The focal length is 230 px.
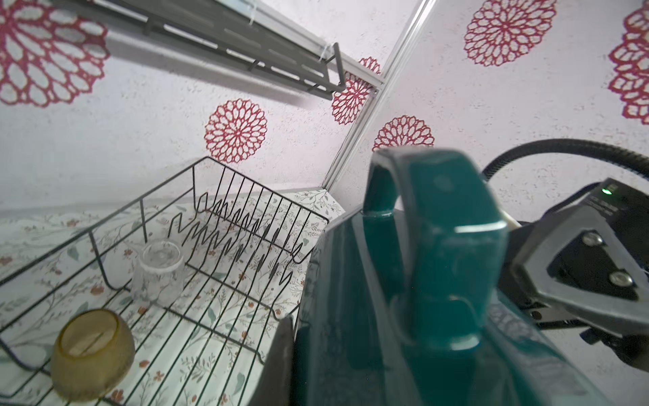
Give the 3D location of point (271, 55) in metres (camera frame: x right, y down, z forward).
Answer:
(-0.063, -0.235, 0.392)

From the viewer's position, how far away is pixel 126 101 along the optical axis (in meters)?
0.383

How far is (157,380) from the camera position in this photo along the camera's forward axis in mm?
299

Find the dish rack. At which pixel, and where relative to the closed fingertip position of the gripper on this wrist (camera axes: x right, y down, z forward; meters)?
(210, 299), offset (-0.175, 0.113, 0.310)

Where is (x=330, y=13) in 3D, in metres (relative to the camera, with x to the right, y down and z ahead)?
(0.050, -0.394, 0.508)

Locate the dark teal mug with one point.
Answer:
[403, 281]

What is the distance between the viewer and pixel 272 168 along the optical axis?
2.337 feet

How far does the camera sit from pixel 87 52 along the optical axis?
32.0 cm

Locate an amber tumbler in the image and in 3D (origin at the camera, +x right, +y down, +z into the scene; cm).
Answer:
(93, 355), at (-20.5, 13.9, 21.6)

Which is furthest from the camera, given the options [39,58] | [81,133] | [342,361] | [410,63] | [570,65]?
[410,63]

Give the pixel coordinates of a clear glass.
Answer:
(158, 274)

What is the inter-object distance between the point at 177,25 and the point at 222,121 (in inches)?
9.19

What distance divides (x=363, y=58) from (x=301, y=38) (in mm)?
265

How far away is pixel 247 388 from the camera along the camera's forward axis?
33.4 cm

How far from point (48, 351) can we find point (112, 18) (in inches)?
14.93

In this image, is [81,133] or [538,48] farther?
[538,48]

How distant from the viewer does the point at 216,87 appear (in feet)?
1.512

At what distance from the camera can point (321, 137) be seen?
766 millimetres

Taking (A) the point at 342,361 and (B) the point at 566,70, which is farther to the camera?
(B) the point at 566,70

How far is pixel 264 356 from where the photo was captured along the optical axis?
37.4 cm

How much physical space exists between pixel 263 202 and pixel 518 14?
0.768 metres
